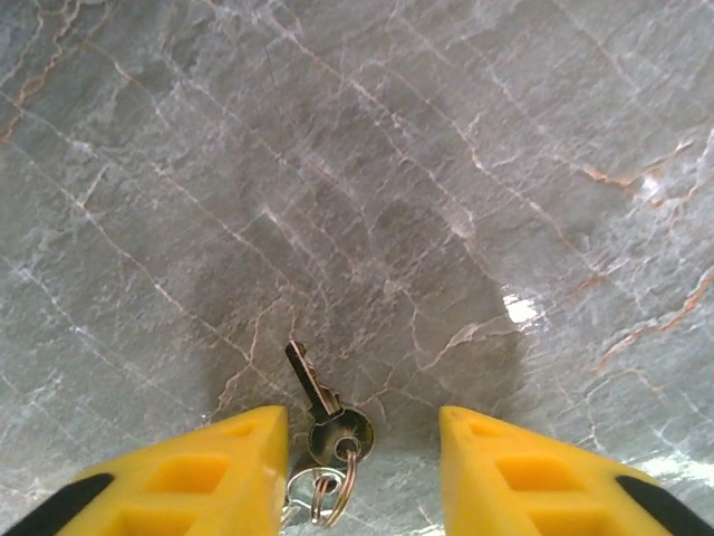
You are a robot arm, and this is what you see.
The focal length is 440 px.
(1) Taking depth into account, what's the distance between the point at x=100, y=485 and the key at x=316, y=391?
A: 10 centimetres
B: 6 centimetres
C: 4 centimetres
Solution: C
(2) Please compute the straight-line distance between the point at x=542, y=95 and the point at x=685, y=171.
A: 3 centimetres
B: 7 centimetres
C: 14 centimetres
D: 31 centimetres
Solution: A
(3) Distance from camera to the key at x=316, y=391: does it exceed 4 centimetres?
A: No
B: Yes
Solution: B
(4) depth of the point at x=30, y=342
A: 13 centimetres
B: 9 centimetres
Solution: B
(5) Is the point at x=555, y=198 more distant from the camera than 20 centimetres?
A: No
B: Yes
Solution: A
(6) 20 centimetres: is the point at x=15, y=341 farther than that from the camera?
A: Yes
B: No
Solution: B
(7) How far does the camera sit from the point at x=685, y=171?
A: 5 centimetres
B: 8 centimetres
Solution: B
